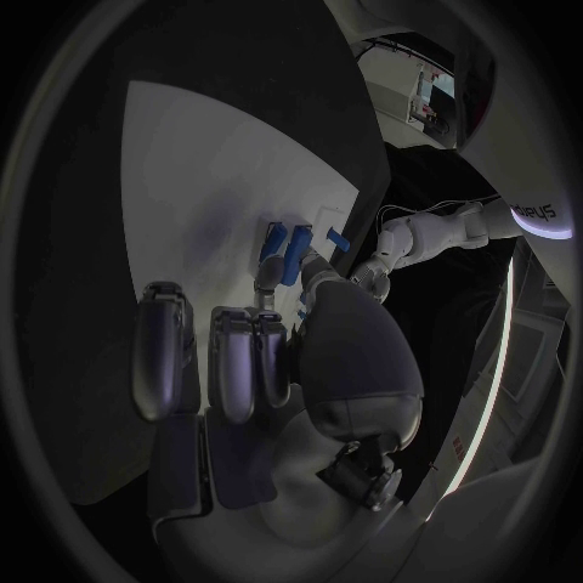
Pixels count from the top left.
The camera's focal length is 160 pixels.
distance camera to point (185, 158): 0.08 m
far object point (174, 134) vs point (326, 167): point (326, 167)
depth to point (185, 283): 0.12 m
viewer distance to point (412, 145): 0.93 m
